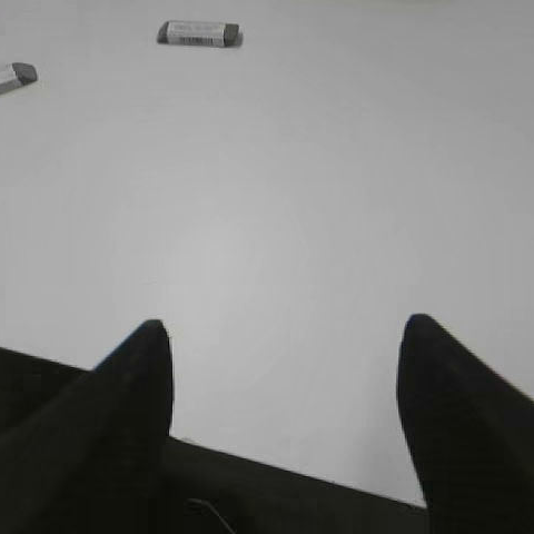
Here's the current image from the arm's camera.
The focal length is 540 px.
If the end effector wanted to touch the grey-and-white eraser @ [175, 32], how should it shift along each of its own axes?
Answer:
Left: 7.8 cm, up: 4.9 cm and forward: 34.9 cm.
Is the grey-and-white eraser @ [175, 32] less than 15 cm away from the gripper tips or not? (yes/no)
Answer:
No.
